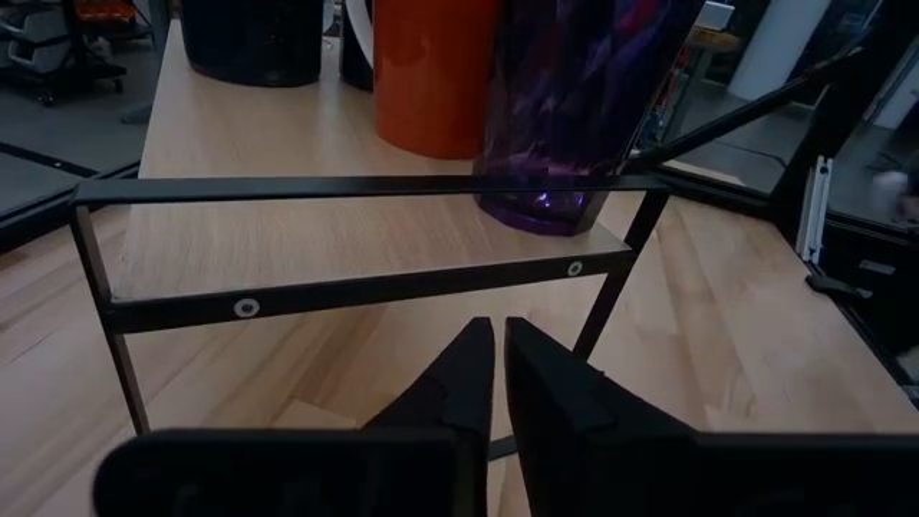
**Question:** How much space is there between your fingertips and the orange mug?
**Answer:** 174 mm

